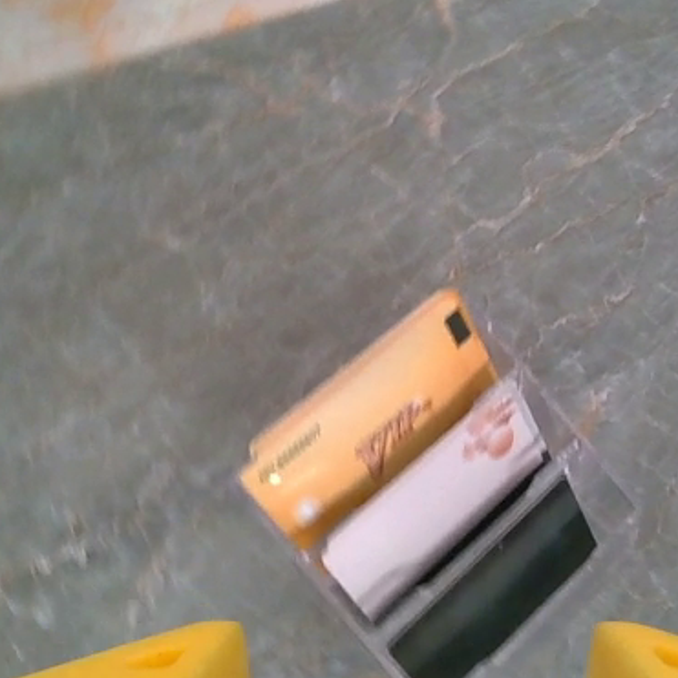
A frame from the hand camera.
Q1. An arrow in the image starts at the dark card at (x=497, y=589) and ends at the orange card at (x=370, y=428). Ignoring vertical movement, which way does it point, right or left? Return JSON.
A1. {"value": "left"}

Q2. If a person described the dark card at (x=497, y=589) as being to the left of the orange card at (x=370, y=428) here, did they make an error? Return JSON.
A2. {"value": "yes"}

